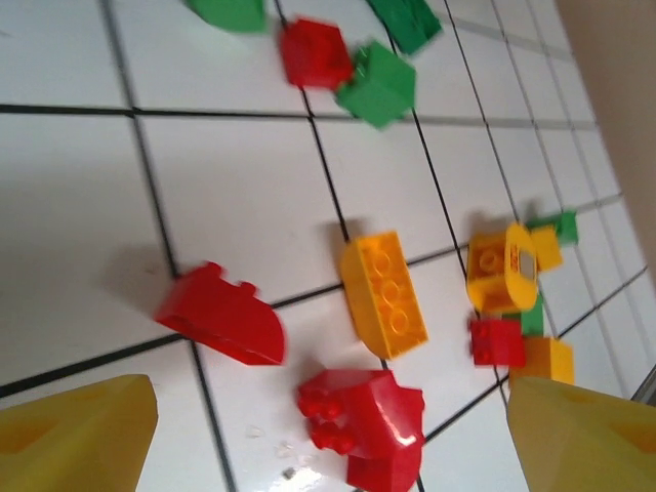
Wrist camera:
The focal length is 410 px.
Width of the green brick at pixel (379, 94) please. Best guess: 4.1 cm.
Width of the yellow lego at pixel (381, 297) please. Best guess: 3.7 cm.
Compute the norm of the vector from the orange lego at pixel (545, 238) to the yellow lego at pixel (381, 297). It comes to 17.6 cm.
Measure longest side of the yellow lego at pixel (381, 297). Best guess, 6.3 cm.
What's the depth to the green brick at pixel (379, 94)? Looks like 24.0 cm.
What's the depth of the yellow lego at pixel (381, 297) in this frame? 21.3 cm from the camera.
